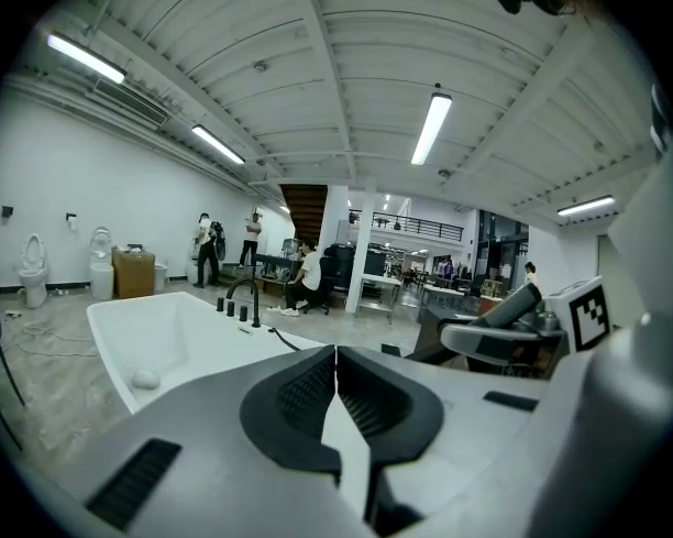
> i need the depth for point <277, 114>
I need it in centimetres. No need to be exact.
I'd say 179 centimetres.
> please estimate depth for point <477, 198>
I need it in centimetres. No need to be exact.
About 285 centimetres.
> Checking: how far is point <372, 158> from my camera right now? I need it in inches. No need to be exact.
The camera is 106 inches from point <372, 158>.
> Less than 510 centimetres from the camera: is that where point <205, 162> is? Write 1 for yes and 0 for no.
1
